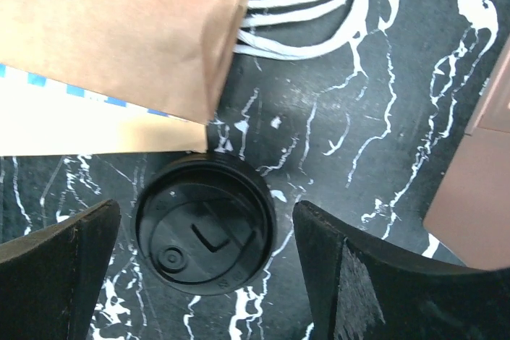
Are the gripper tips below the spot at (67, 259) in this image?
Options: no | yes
no

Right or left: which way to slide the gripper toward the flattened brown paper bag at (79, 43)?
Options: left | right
left

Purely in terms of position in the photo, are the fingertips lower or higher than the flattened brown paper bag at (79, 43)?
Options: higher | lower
lower

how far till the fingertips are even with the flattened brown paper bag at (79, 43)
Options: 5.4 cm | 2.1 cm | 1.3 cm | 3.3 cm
5.4 cm

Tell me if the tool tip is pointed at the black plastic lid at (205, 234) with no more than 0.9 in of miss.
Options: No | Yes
No

